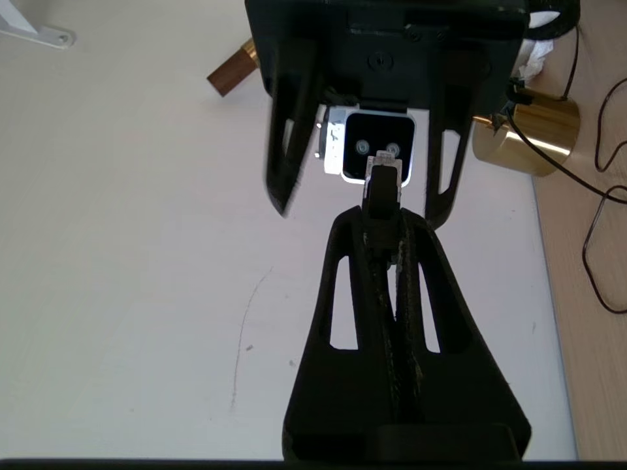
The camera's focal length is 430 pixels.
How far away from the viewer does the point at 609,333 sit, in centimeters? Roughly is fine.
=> Approximately 44 cm.
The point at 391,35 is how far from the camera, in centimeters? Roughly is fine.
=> Approximately 17 cm.
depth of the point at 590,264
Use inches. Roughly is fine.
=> Approximately 19 in.
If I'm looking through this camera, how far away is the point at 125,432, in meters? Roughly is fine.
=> Approximately 0.41 m.
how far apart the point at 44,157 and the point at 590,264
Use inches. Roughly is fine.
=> Approximately 27 in.
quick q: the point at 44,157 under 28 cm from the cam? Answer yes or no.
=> No.
